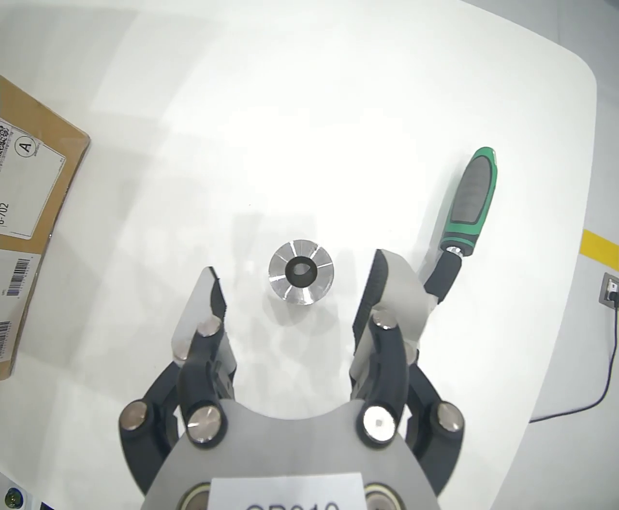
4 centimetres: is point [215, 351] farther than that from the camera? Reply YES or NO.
YES
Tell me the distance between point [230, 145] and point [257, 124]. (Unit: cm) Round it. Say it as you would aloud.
Three centimetres
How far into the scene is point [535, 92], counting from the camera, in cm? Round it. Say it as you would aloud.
Nineteen centimetres
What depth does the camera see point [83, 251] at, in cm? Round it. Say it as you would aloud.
Nineteen centimetres
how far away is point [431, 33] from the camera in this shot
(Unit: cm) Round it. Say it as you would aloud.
Twenty centimetres
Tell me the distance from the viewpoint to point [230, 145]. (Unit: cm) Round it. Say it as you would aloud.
Twenty centimetres
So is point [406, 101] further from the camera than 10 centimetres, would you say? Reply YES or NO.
YES
